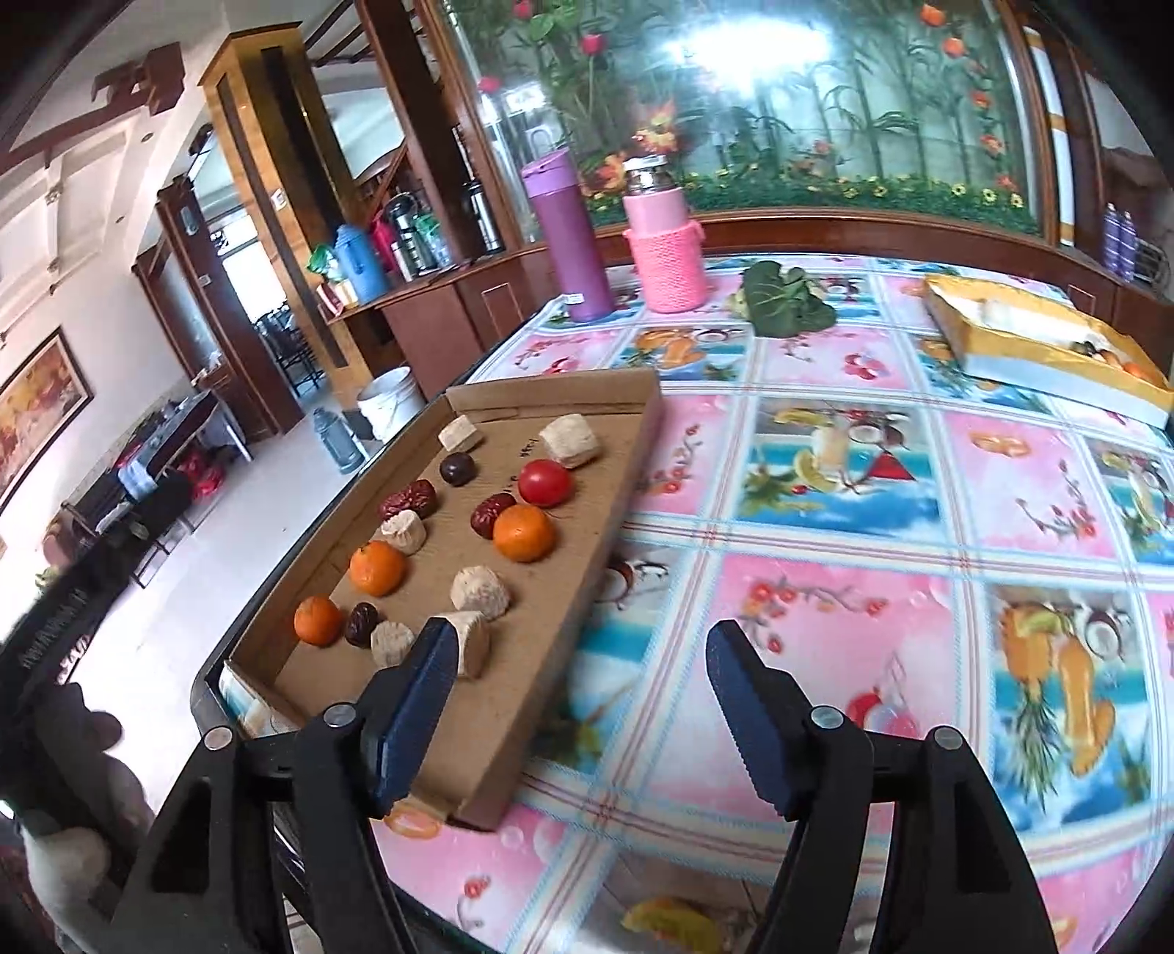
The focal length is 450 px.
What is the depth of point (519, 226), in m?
1.345
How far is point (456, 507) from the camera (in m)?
0.313
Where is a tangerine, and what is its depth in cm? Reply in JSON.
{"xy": [523, 531], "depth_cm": 24.1}
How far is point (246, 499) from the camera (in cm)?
245.8
